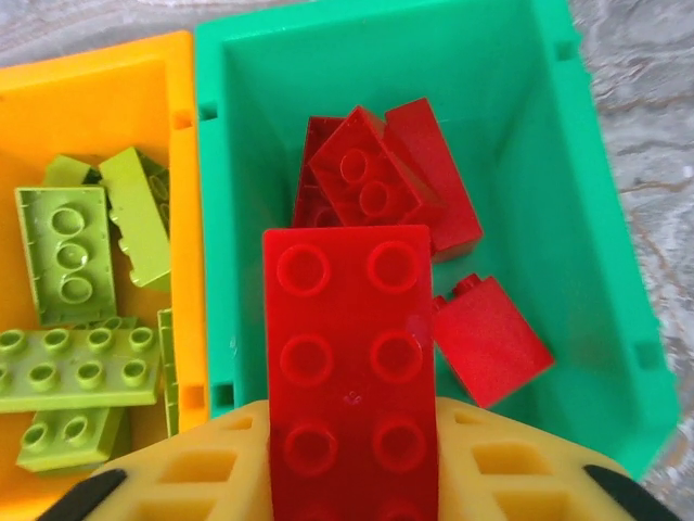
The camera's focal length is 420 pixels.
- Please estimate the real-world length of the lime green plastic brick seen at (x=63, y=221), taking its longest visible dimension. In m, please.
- roughly 0.061 metres
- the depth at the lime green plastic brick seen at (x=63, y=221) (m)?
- roughly 0.185 metres
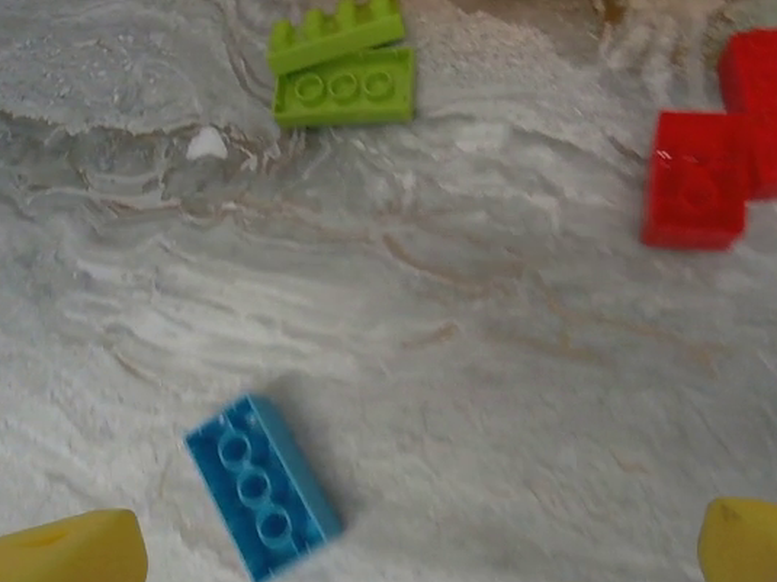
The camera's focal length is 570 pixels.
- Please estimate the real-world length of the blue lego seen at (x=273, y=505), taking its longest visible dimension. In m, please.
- roughly 0.061 metres
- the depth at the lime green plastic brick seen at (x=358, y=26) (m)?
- roughly 0.249 metres
